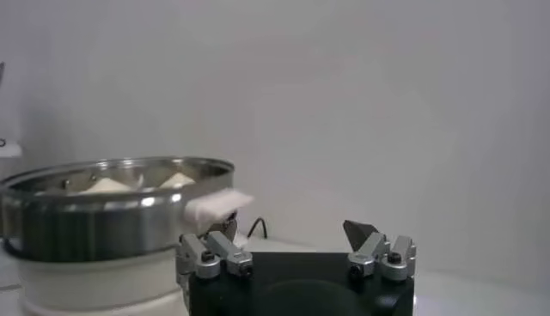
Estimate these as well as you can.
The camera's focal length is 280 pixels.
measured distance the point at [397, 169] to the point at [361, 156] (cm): 7.1
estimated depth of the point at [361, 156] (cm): 55.7
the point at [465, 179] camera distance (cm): 47.8
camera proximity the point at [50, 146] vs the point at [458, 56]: point at [458, 56]
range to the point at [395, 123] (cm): 51.8
